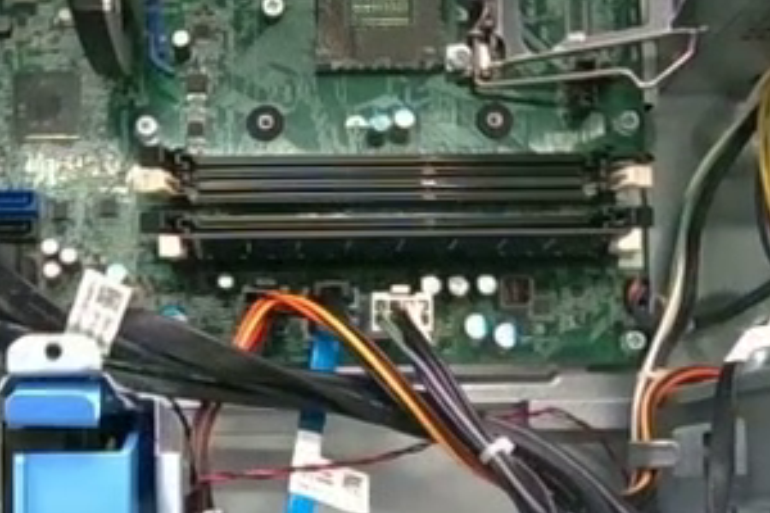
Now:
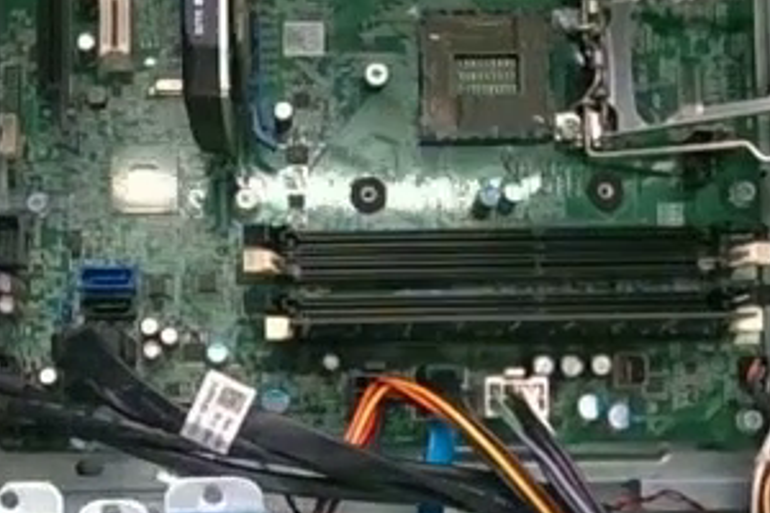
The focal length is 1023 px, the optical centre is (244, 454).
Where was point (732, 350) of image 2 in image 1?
[617, 273]
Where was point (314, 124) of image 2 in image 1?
[213, 54]
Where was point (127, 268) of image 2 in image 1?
[29, 191]
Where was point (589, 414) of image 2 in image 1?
[476, 334]
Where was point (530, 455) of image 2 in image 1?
[408, 362]
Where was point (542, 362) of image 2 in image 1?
[429, 282]
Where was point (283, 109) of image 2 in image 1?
[181, 37]
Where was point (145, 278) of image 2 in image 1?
[48, 202]
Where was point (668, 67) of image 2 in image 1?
[555, 1]
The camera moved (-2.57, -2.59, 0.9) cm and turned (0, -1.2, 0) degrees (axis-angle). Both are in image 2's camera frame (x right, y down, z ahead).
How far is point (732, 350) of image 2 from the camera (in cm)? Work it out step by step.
Same point in image 1: (617, 273)
Lens distortion: small
With the camera's turn undone = (617, 273) rotated by (0, 1.2, 0) degrees = (641, 272)
Parallax in x = 641 − 732 = -91 px
Pixels from centre = 641 − 244 = 397 px
Depth = (focal length × move right − pixels from centre × move ahead) ÷ parallax = (1023 × (-2.57) − 397 × 0.9) ÷ (-91) = (-2629.11 − 357.3) ÷ (-91) = -2986.41 ÷ (-91) = 32.8 cm
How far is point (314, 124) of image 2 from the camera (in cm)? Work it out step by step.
Same point in image 1: (213, 54)
Lens distortion: small
With the camera's turn undone = (213, 54) rotated by (0, 1.2, 0) degrees = (234, 54)
Parallax in x = 234 − 314 = -80 px
Pixels from centre = 234 − 244 = -10 px
Depth = (focal length × move right − pixels from centre × move ahead) ÷ parallax = (1023 × (-2.57) − (-10) × 0.9) ÷ (-80) = (-2629.11 − (-9)) ÷ (-80) = -2620.11 ÷ (-80) = 32.8 cm
